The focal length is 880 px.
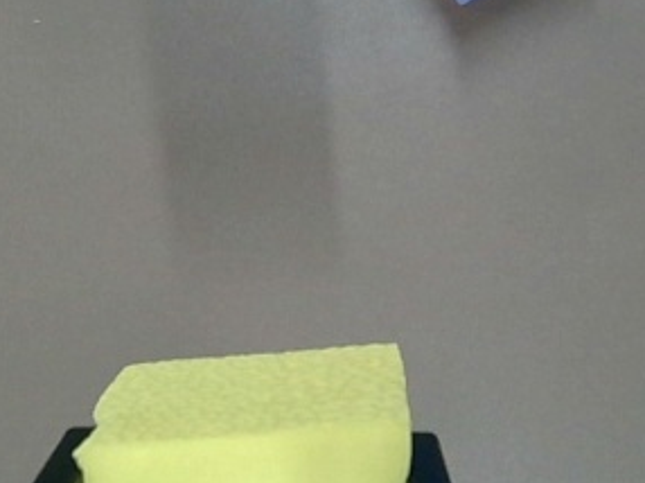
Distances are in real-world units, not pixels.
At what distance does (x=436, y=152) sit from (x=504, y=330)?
7.4 cm

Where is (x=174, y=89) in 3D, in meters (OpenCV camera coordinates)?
(-0.059, -0.060, 0.341)

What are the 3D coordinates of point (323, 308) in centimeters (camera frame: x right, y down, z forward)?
(0.0, 2.6, 34.6)

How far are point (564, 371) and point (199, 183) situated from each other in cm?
16.0

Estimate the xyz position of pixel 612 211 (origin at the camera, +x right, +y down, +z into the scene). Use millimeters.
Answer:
(112, -12, 342)

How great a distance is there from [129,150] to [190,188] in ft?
0.09

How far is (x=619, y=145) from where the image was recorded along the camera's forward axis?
340 mm

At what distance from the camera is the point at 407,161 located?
34.2 cm

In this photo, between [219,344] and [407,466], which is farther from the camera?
[219,344]

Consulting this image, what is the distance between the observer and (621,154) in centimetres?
34.0

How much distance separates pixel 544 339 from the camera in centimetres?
34.5

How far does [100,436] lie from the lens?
14.7 centimetres

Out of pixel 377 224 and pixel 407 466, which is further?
pixel 377 224

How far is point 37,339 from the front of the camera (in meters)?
0.35

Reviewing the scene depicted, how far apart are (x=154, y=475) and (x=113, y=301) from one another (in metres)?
0.21

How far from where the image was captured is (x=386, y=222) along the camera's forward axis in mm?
343

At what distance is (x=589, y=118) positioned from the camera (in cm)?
34.0

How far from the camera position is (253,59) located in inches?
13.39

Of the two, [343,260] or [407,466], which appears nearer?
[407,466]

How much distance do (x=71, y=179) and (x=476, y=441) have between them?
7.47 inches

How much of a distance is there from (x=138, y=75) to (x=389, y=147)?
103mm
